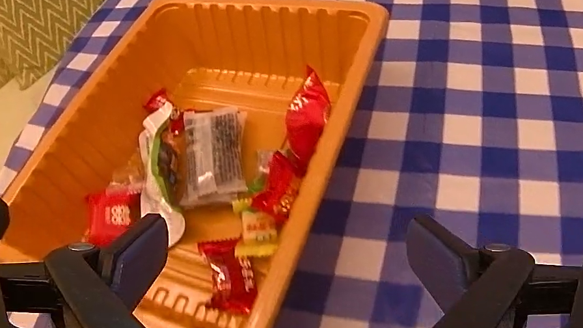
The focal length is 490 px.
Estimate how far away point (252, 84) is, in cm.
41.7
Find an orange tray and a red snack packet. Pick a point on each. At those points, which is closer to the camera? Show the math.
Orange tray: at (215, 51), depth ≈ 42.9 cm
Red snack packet: at (232, 274), depth ≈ 28.0 cm
Compare the depths: 28.0 < 42.9
Closer: red snack packet
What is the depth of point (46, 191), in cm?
31.6
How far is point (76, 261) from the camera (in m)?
0.084
